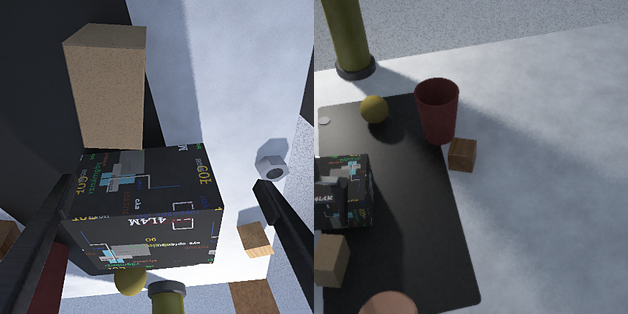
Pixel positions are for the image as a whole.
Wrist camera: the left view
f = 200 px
the nut seen at (270, 164) z distance from camera: 20 centimeters.
the cube seen at (254, 240) offset from the gripper tips along pointing direction: 5 centimeters.
the cup seen at (49, 284) side-to-side offset relative to the gripper: Left: 15 centimeters.
L/R of the ball seen at (130, 280) w.r.t. gripper: Left.
the box seen at (147, 208) distance (gripper tips): 4 centimeters.
the cube seen at (254, 240) lateral side relative to the gripper: Right.
